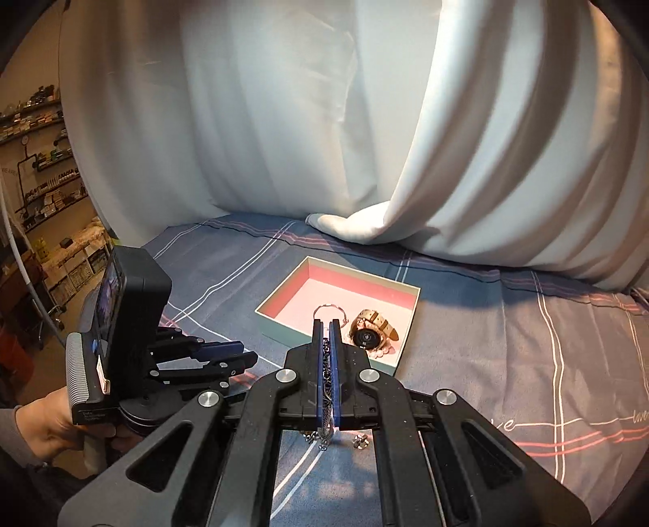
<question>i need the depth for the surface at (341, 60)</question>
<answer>About 13.0 in.</answer>
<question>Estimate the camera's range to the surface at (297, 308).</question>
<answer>Approximately 15.8 in.</answer>
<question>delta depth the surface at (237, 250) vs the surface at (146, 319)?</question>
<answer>Around 18.2 in deeper.</answer>
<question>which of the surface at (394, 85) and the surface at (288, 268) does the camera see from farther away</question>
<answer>The surface at (288, 268), I'd say.</answer>
